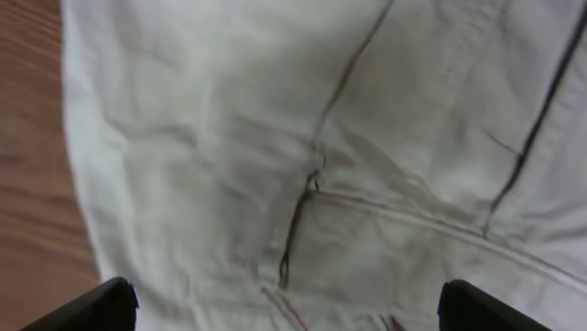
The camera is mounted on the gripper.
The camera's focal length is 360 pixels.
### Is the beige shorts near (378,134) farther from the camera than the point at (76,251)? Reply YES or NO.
NO

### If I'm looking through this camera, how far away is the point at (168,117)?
18.2 centimeters

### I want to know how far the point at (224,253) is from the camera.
19.6 centimeters

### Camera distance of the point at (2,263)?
22.1 centimeters

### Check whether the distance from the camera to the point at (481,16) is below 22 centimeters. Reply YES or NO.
YES

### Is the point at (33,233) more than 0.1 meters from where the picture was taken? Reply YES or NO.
YES

